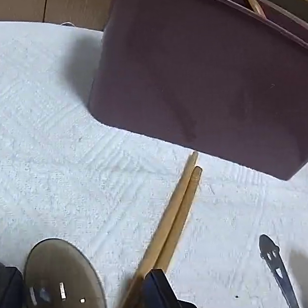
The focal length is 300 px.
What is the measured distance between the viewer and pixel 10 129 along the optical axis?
0.159 meters

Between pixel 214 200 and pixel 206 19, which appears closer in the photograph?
pixel 206 19

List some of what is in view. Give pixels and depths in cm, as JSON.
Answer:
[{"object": "purple bin", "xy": [221, 76], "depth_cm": 16.4}, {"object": "smoky plastic spoon", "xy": [66, 296], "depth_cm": 9.8}]

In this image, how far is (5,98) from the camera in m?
0.174

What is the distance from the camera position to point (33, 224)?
0.127 meters

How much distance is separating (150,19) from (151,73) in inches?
1.28

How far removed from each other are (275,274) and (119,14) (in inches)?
6.65

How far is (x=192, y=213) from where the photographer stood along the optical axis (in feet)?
0.551

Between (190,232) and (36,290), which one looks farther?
(190,232)

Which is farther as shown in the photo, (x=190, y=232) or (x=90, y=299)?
(x=190, y=232)

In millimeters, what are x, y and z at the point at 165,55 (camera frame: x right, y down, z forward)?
(8, -53, 155)

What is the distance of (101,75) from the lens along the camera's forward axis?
16.8 cm

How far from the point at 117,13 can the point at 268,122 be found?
0.375 ft

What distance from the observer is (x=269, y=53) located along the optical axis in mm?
152

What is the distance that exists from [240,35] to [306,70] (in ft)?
0.156

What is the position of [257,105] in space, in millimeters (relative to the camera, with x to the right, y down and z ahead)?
(65, -31, 177)

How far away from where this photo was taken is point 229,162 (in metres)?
0.213

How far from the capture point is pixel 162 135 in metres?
0.196
